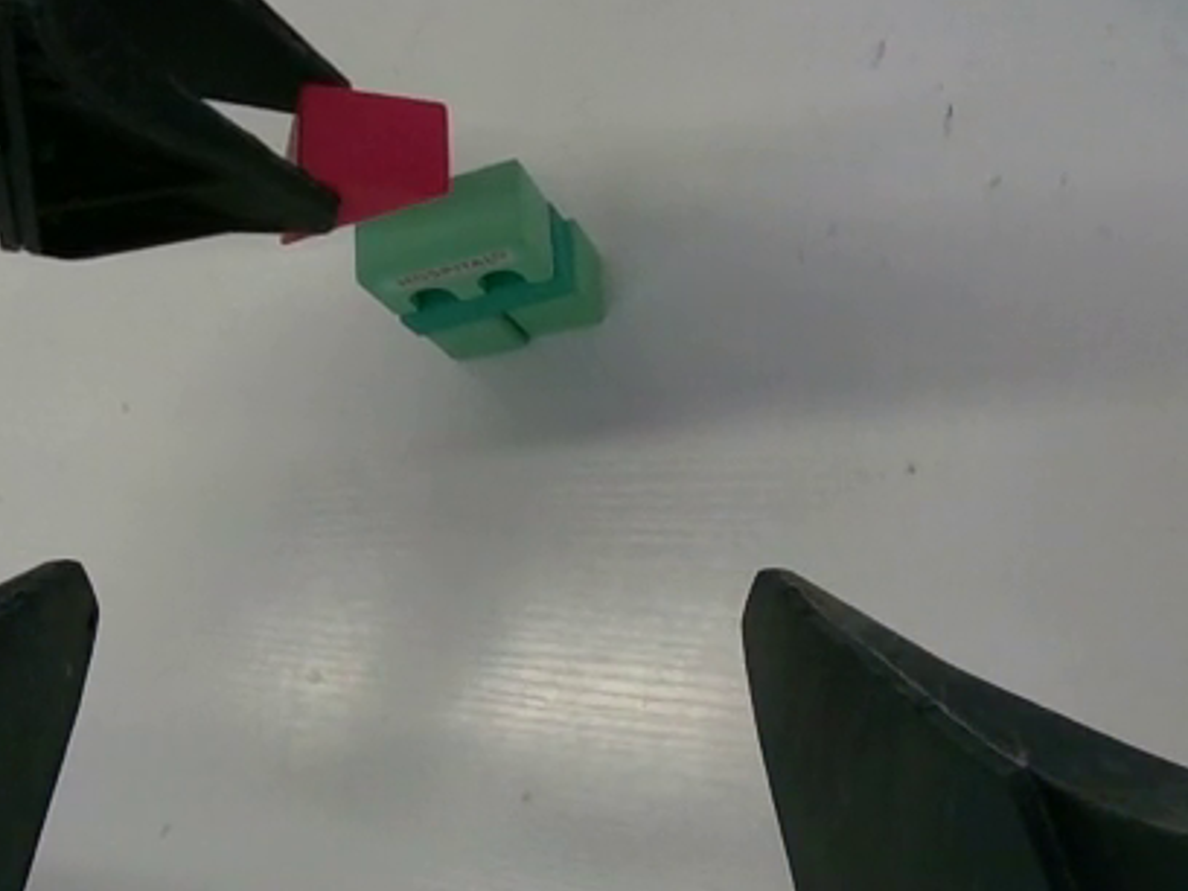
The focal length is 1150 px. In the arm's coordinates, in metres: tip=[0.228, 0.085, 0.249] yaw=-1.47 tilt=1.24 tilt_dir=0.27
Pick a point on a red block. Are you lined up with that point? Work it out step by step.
Red block: at (377, 149)
Going straight down, the gripper lands at: (774, 732)
Offset right in the picture ~ -0.068 m
Offset up in the picture ~ 0.147 m
Picture right, in the arm's axes = (cos(yaw), sin(yaw)) = (cos(-1.47), sin(-1.47)) = (0.101, -0.995)
Picture up, in the arm's axes = (-sin(yaw), cos(yaw)) = (0.995, 0.101)
Move = offset right * picture right + offset up * picture up = -0.068 * (0.101, -0.995) + 0.147 * (0.995, 0.101) = (0.139, 0.083) m
Target = tip + move = (0.228, 0.085) + (0.139, 0.083) = (0.367, 0.168) m
Length of the move = sqrt(0.139**2 + 0.083**2) = 0.162 m
Lined up (within 0.02 m)? 0.162 >= 0.02, so no
